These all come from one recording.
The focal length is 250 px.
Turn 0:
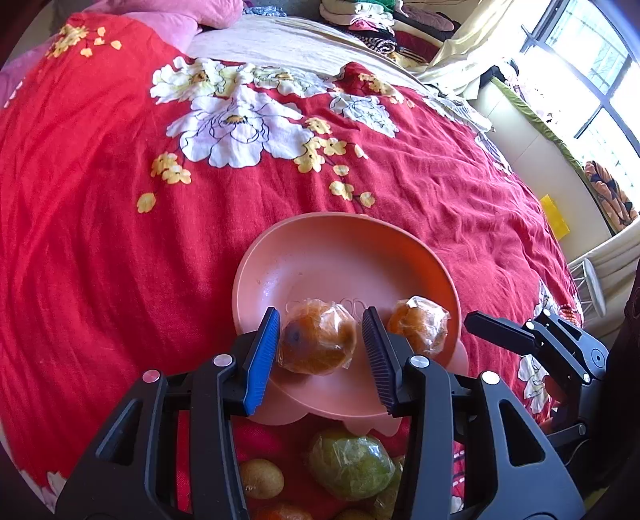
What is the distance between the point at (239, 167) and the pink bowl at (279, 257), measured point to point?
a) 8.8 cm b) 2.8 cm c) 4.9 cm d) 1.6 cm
a)

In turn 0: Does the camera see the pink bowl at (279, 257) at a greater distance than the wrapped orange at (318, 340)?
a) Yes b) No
a)

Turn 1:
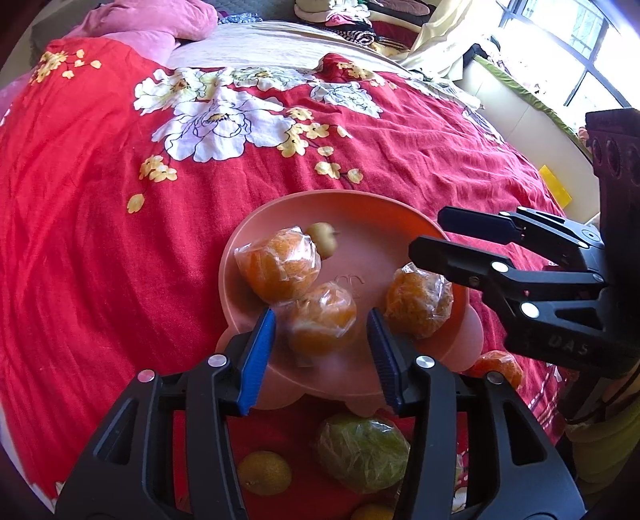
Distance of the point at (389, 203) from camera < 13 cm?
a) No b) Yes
a)

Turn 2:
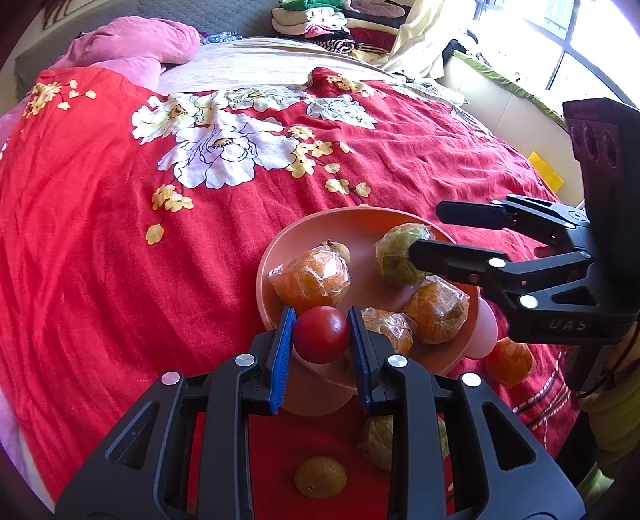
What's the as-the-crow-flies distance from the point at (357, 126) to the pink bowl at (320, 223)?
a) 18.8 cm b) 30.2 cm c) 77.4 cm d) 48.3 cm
a)

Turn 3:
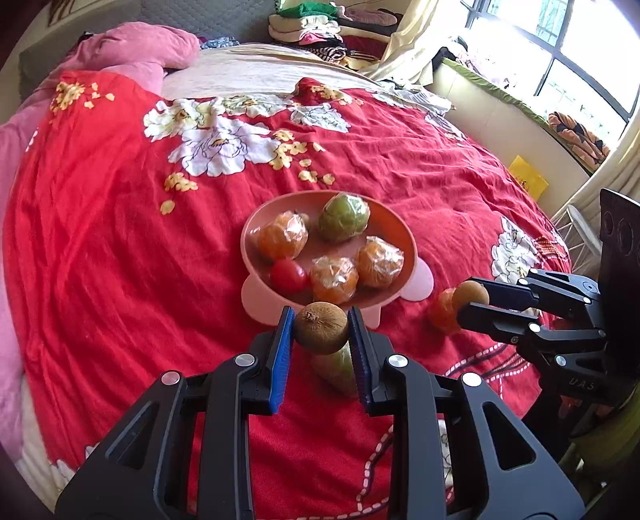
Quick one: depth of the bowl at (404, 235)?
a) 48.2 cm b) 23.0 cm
b)

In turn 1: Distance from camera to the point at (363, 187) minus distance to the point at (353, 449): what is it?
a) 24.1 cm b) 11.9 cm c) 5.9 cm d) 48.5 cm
b)

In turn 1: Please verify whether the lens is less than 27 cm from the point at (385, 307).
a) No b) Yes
b)

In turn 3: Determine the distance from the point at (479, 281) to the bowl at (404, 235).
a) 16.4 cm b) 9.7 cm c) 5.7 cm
b)

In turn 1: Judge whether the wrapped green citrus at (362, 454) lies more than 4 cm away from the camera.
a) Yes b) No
a)

